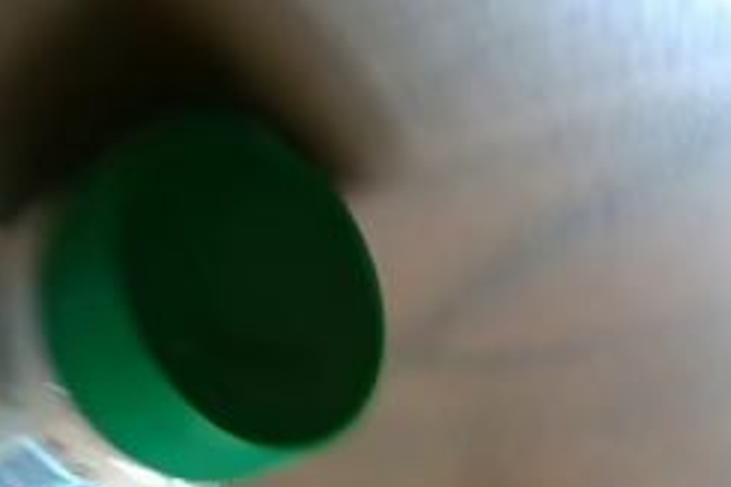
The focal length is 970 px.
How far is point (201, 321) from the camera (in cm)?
17.0
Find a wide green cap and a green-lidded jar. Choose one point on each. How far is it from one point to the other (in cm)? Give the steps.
Wide green cap: pixel (210, 282), depth ≈ 17.4 cm
Green-lidded jar: pixel (150, 357), depth ≈ 16.1 cm
Difference across the image ≈ 1.6 cm
Depth difference = 17.4 − 16.1 = 1.3 cm
Total distance = √(difference across the image² + depth difference²) = √(1.6² + 1.3²) = 2.1 cm
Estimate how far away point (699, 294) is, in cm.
20.5
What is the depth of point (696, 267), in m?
0.198
